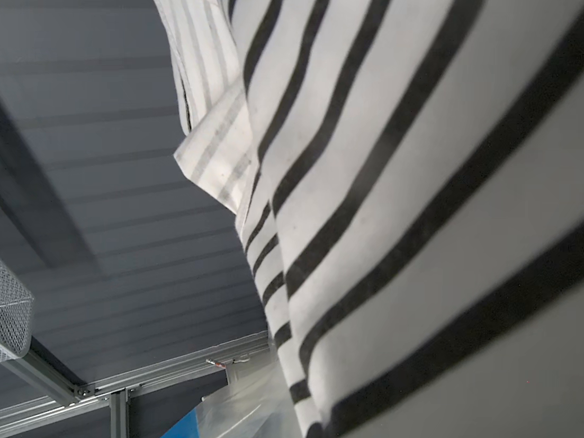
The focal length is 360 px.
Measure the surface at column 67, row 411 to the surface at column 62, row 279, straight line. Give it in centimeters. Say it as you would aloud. forty-one centimetres
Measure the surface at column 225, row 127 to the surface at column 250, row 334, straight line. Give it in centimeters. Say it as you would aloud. eighty-one centimetres
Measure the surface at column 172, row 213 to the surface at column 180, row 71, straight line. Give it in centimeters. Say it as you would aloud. thirty-seven centimetres
